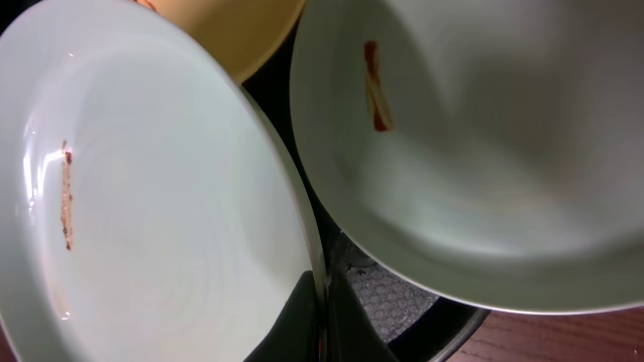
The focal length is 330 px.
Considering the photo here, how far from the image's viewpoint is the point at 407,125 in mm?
164

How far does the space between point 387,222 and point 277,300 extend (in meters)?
0.081

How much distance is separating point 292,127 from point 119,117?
0.269ft

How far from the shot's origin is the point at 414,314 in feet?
0.578

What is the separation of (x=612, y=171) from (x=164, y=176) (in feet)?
0.572

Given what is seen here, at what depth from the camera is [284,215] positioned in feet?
0.329

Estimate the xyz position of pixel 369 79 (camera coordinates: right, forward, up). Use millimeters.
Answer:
(26, 167, 51)

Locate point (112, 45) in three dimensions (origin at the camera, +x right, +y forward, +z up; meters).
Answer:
(-0.073, 0.114, 0.047)

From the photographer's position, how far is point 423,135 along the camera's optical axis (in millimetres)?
161

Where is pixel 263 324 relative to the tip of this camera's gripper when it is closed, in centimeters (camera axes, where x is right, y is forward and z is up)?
(-1.9, 1.7, -1.5)

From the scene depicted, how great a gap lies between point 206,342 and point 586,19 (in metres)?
0.195

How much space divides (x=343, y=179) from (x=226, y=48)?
0.353 feet

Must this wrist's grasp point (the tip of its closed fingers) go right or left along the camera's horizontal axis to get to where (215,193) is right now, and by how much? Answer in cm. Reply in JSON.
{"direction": "left", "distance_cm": 3.5}

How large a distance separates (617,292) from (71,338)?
0.756 ft

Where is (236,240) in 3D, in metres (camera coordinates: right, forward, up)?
(-0.028, 0.110, -0.021)

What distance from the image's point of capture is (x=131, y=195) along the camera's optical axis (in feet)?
0.417

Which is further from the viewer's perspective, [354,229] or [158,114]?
[354,229]

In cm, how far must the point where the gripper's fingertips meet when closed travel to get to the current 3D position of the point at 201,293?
5.0

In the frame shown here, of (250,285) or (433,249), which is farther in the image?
(433,249)

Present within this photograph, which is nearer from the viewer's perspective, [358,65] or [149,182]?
[149,182]

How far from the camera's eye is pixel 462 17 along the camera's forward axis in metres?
0.147

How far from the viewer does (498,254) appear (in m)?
0.150

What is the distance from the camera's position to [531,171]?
0.471 ft

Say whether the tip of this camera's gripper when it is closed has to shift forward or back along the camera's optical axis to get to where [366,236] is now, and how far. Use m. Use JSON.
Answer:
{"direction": "forward", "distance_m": 0.072}

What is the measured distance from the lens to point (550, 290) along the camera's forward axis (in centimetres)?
13.5
